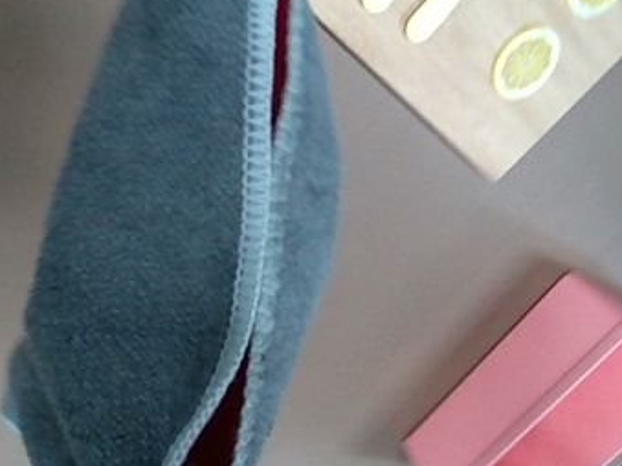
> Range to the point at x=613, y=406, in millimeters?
965 mm
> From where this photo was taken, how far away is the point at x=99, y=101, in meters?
0.161 m
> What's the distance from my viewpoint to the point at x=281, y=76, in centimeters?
15.3 cm
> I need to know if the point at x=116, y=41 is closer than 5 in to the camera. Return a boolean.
false
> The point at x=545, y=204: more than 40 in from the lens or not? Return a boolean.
false
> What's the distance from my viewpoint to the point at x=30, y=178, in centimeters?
46.0 cm
